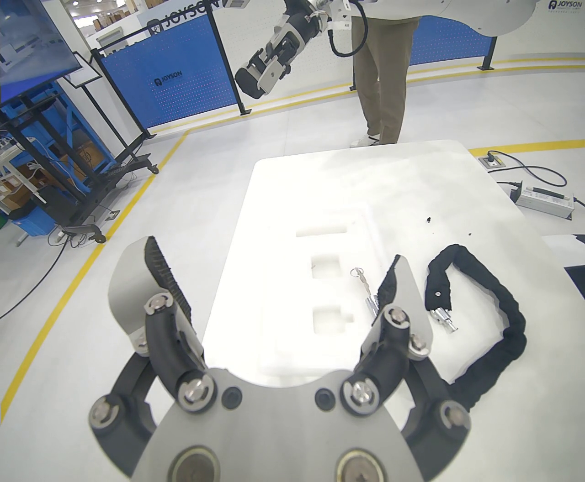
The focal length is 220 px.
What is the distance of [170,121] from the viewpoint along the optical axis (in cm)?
306.7

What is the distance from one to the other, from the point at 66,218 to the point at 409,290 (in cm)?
249.1

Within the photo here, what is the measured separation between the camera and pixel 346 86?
2619 millimetres

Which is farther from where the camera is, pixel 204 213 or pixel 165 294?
pixel 204 213

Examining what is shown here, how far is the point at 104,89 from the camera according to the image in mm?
2607

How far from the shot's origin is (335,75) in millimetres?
2555

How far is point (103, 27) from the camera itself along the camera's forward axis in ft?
7.528

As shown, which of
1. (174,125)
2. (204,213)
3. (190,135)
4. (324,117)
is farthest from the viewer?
(174,125)

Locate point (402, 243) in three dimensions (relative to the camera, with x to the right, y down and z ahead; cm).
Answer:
(23.0, -0.2, 40.5)

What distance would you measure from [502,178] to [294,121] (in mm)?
1912

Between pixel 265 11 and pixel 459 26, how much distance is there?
6.520 ft

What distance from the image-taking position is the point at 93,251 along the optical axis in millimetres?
1676

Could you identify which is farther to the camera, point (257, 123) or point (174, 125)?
point (174, 125)

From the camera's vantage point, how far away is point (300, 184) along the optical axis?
0.584 m

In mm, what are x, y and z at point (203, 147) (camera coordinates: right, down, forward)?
(-879, -1125, 2489)

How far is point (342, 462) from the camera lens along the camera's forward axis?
0.154ft

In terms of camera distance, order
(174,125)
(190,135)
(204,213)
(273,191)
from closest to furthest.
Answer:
(273,191) → (204,213) → (190,135) → (174,125)

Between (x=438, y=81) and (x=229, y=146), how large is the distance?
2440 mm

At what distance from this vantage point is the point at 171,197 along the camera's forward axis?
1923 mm

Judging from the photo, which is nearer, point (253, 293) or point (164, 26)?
point (253, 293)

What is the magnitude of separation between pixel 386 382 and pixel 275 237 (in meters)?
0.377

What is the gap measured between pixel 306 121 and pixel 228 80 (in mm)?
1177

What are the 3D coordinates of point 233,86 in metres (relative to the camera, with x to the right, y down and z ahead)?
(-0.571, -1.959, 2.635)
